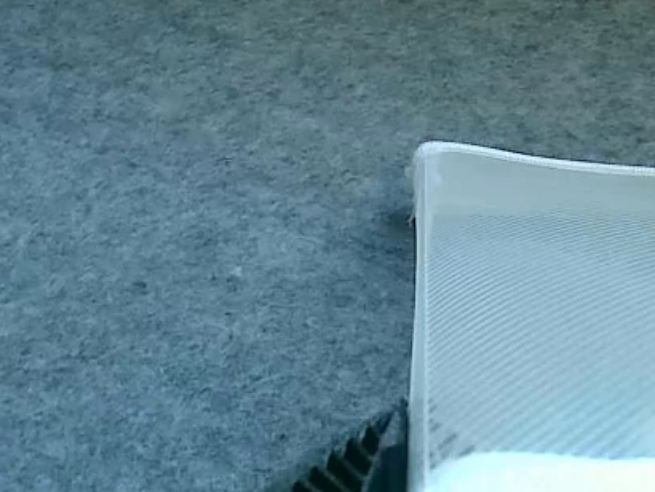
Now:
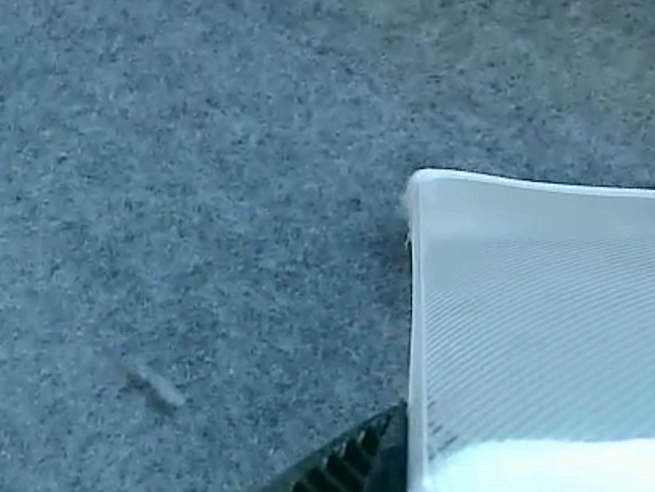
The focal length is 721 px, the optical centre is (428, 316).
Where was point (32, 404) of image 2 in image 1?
out of view
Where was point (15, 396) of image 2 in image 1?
out of view
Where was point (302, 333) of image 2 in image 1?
[75, 433]
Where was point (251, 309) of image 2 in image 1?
[12, 416]
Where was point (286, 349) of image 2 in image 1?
[55, 455]
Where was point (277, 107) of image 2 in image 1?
[50, 206]
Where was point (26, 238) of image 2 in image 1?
out of view
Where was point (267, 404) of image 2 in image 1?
out of view
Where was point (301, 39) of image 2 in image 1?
[79, 141]
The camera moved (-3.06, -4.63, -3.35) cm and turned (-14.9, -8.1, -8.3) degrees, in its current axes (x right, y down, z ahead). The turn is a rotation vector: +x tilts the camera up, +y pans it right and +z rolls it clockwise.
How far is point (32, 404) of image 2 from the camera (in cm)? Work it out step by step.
Match in image 1: out of view, so can't triangulate
Depth by eye ≈ 28.2 cm
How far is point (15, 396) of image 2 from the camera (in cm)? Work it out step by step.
Match in image 1: out of view, so can't triangulate
Depth by eye ≈ 28.4 cm
